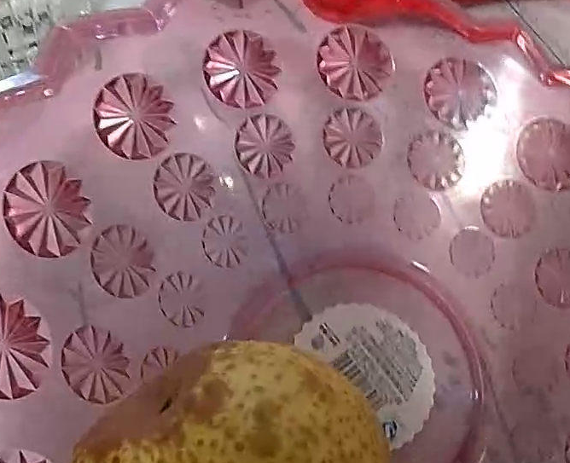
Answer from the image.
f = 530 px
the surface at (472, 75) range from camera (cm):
18.1
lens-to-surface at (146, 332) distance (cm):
15.3
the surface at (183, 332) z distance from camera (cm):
16.2
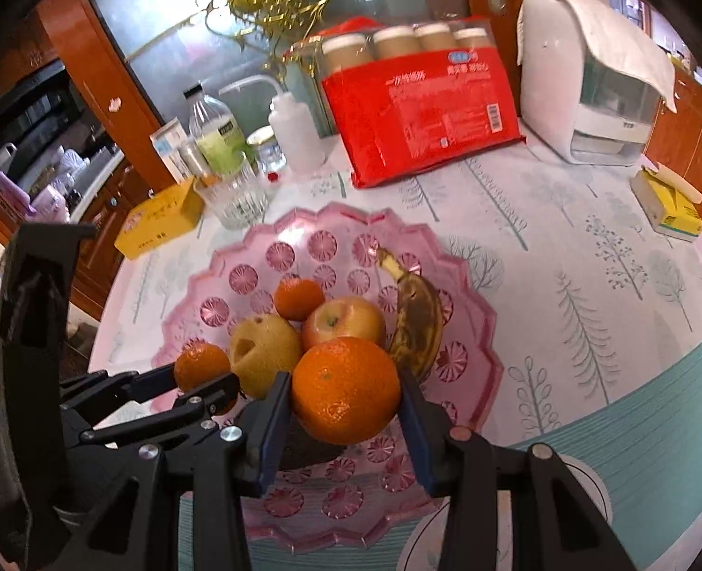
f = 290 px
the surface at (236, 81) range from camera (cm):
39.1
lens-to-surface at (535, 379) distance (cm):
20.0
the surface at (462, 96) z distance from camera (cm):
29.3
